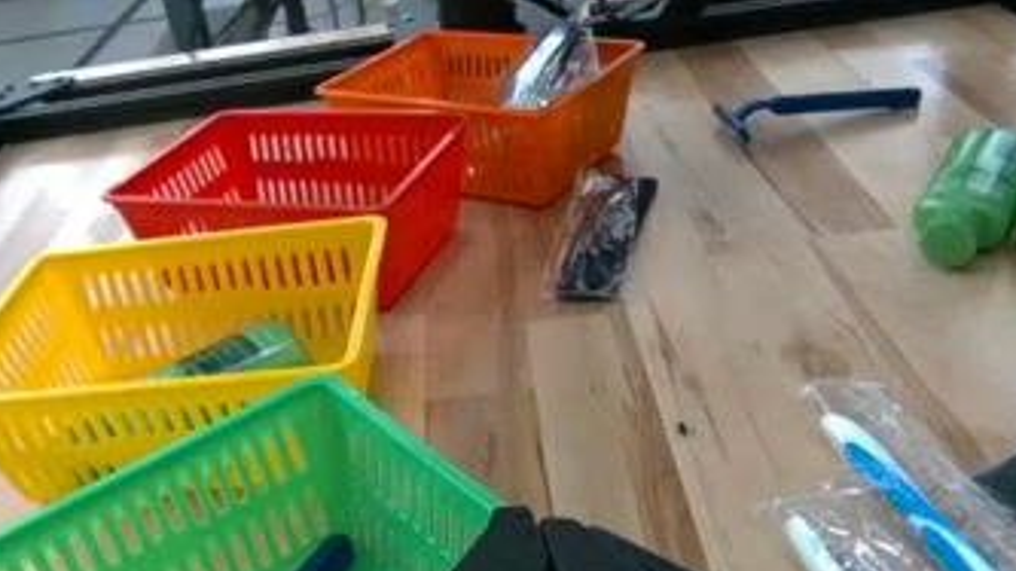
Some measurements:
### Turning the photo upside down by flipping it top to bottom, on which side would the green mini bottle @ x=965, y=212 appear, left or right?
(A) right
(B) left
A

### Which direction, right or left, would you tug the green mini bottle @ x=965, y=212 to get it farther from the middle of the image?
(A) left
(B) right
B

